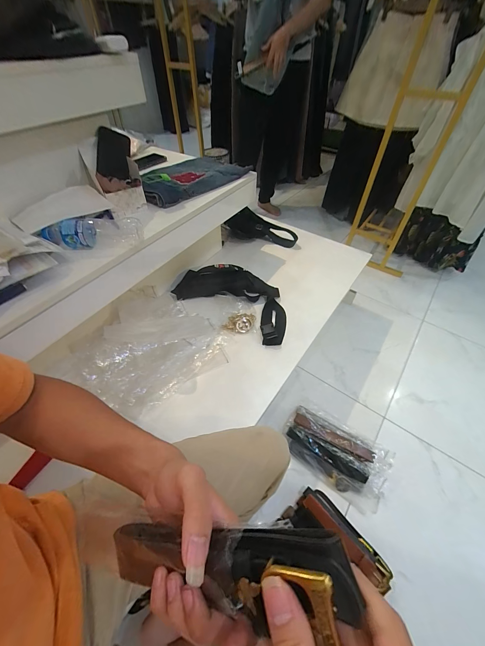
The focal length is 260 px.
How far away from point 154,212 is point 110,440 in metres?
0.646

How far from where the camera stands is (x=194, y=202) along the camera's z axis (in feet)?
2.564

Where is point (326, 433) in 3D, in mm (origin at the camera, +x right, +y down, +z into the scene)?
(278, 363, 866)

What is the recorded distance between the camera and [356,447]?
83.4cm

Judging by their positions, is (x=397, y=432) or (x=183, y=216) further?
(x=397, y=432)

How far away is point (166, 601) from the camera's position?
0.664 ft

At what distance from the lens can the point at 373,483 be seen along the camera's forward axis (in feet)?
2.607

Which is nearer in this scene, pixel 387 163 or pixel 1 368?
pixel 1 368

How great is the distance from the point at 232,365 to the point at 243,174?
2.145 ft

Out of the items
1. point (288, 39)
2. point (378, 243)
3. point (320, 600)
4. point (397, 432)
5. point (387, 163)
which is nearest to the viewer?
point (320, 600)

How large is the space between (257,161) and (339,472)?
6.139ft

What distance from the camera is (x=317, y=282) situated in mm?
1017

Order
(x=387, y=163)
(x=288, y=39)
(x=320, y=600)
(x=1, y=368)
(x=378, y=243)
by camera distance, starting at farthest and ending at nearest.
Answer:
(x=378, y=243) > (x=387, y=163) > (x=288, y=39) > (x=1, y=368) > (x=320, y=600)

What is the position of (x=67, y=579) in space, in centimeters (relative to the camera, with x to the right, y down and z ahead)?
(-22.1, 32.4, 33.2)

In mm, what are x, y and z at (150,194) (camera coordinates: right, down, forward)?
(-262, -365, 748)

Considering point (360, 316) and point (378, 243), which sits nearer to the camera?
point (360, 316)

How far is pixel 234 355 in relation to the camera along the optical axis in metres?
0.780

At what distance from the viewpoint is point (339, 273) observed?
105.9cm

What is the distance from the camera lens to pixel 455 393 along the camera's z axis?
1.050 metres

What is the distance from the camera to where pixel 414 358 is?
3.755ft

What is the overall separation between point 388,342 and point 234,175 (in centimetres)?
95.9

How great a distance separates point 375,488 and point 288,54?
191.3 cm

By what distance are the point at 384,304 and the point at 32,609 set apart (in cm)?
149.5
